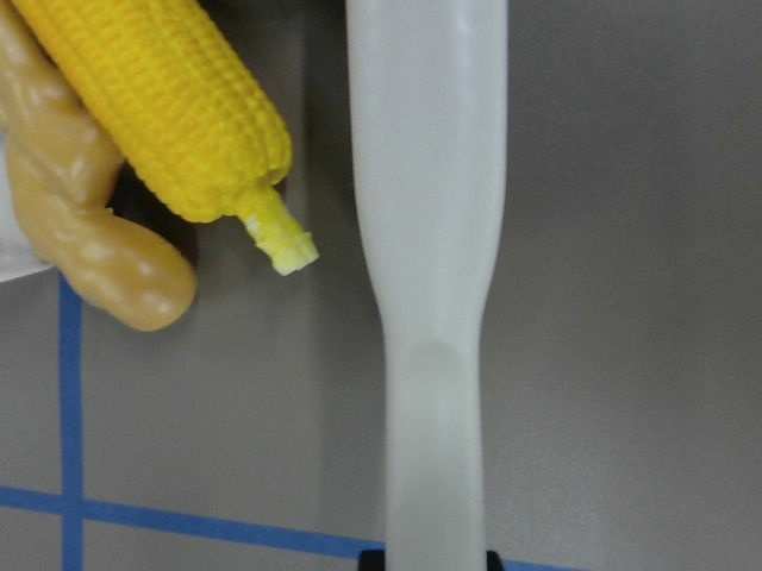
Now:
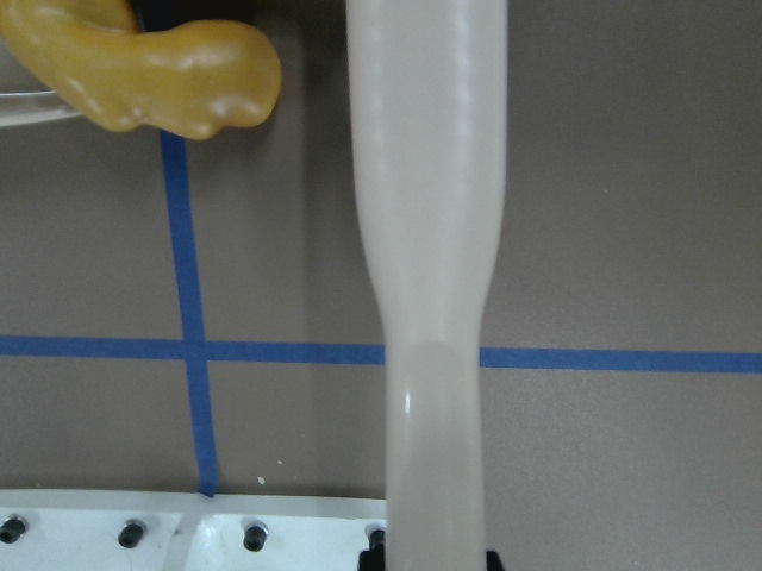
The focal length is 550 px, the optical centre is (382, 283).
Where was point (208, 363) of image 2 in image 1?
[84, 521]
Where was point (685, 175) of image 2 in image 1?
[564, 392]
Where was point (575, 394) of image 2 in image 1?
out of view
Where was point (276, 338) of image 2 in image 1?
[153, 505]
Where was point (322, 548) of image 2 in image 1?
out of view
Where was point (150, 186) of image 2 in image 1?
[46, 345]
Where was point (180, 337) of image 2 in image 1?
[58, 491]
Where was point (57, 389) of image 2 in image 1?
out of view
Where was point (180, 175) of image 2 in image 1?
[74, 339]
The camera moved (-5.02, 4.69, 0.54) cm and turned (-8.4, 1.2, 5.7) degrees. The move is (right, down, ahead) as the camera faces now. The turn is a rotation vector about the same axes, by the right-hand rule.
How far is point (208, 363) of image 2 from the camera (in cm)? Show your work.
Match in image 1: (84, 521)
Lens distortion: small
Without the rotation = (84, 521) rotated by (8.4, -1.2, -5.7) degrees = (106, 460)
Parallax in x = 106 − 208 = -102 px
Pixels from centre = 106 − 382 = -276 px
Depth = (focal length × move right − pixels from centre × move ahead) / parallax = (550 × (-5.02) − (-276) × 0.54) / (-102) = (-2761 − (-149.04)) / (-102) = -2611.96 / (-102) = 25.6 cm
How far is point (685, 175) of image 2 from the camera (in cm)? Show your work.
Match in image 1: (564, 392)
Lens distortion: small
Without the rotation = (564, 392) rotated by (8.4, -1.2, -5.7) degrees = (554, 292)
Parallax in x = 554 − 685 = -131 px
Pixels from centre = 554 − 382 = 172 px
Depth = (focal length × move right − pixels from centre × move ahead) / parallax = (550 × (-5.02) − 172 × 0.54) / (-131) = (-2761 − 92.88) / (-131) = -2853.88 / (-131) = 21.8 cm
